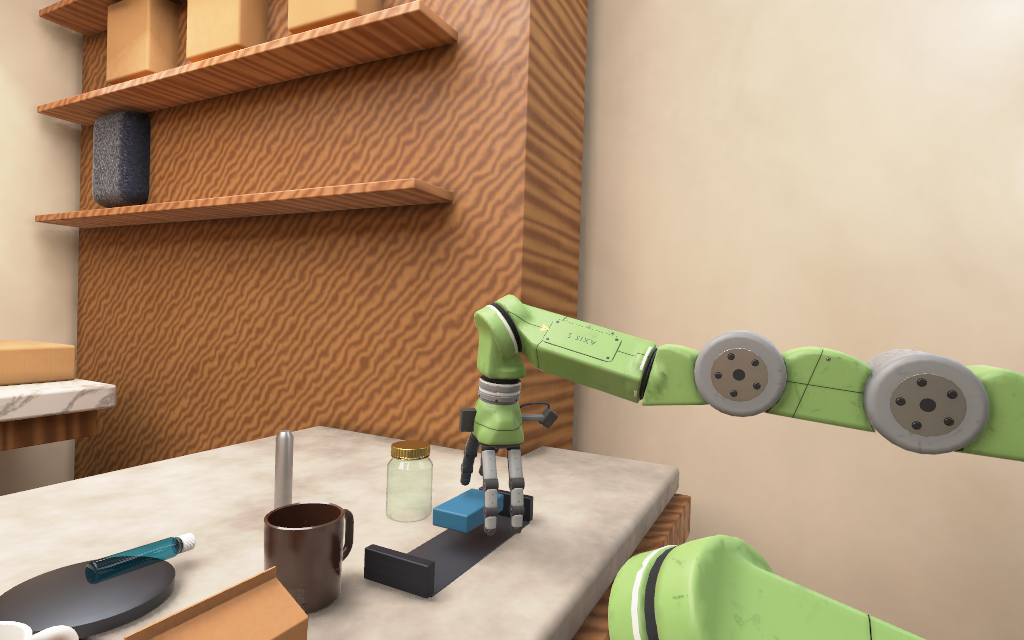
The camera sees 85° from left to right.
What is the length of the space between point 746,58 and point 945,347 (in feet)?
2.811

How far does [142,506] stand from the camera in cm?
93.9

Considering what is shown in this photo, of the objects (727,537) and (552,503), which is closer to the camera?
(727,537)

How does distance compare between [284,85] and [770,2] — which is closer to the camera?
[770,2]

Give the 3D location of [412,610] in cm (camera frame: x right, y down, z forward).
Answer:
(-11.5, 33.7, 64.4)

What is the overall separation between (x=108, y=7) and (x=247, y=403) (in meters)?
1.476

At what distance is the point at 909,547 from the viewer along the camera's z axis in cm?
129.5

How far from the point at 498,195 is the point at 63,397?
52.76 inches

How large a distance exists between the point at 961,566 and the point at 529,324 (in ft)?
4.070

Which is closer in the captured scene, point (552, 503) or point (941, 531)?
point (552, 503)

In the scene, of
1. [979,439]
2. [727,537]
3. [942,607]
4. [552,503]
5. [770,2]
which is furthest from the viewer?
[770,2]

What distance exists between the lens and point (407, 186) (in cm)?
126.5

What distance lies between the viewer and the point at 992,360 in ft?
4.023

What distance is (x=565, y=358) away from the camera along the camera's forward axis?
0.702 m

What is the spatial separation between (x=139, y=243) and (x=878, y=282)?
7.675 feet

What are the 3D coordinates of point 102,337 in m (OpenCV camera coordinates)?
(-1.569, 0.067, 2.129)

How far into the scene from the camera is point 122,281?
2.068m

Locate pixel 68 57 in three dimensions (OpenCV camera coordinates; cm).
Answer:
(-172.1, -101.8, 215.6)

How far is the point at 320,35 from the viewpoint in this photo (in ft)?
4.557

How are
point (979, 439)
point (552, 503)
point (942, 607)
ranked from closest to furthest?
point (979, 439) → point (552, 503) → point (942, 607)

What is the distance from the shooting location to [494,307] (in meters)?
0.752

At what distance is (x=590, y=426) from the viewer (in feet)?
5.419

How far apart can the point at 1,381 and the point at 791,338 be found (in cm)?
215.2
